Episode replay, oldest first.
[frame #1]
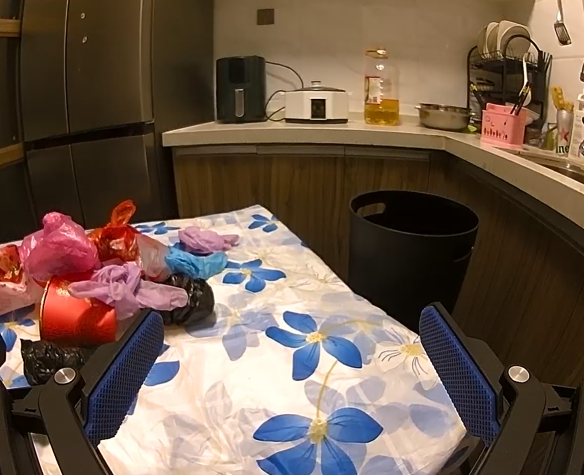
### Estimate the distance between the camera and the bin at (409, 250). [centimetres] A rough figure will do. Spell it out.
Forty-one centimetres.

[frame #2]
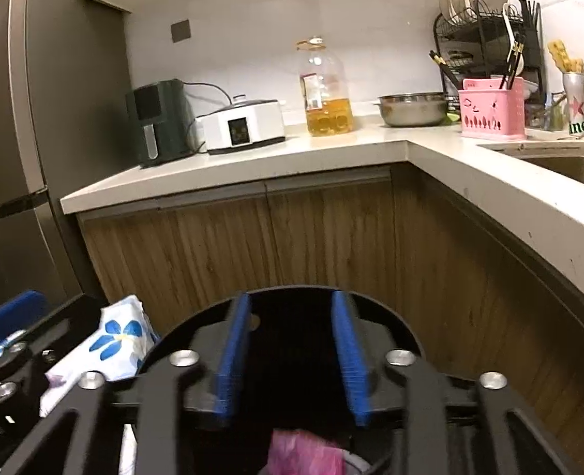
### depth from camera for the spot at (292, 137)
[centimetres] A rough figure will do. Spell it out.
One hundred six centimetres.

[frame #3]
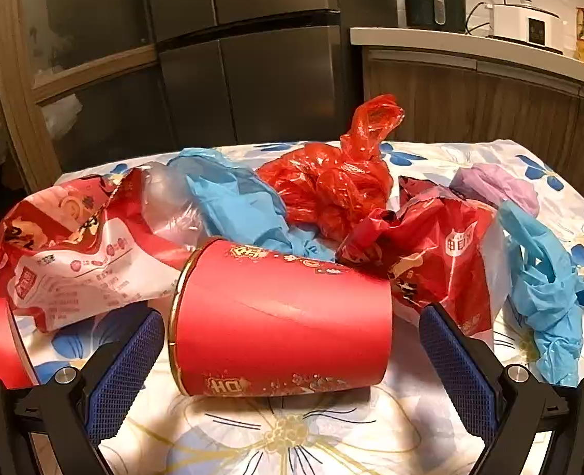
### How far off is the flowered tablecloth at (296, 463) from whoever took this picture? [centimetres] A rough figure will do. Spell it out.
Eleven centimetres.

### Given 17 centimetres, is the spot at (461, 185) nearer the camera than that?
No.

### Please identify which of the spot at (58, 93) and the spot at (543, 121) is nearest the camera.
The spot at (543, 121).

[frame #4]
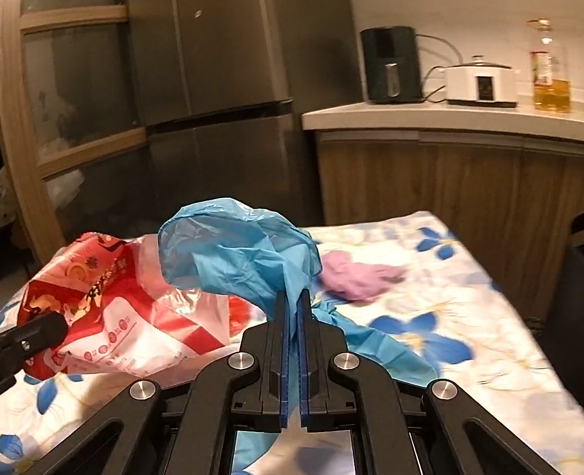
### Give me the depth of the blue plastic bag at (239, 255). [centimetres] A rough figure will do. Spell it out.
Thirteen centimetres.

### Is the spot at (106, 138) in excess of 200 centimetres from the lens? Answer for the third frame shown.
No.

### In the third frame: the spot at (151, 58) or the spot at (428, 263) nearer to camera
The spot at (428, 263).

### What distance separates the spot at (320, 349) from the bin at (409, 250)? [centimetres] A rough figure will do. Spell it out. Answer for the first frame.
Nineteen centimetres.

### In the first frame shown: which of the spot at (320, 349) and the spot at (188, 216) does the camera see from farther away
The spot at (188, 216).

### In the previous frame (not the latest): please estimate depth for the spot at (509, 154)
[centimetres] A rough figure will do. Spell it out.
Thirty-seven centimetres.

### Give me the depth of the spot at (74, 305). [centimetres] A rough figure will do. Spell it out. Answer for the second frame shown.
Eleven centimetres.

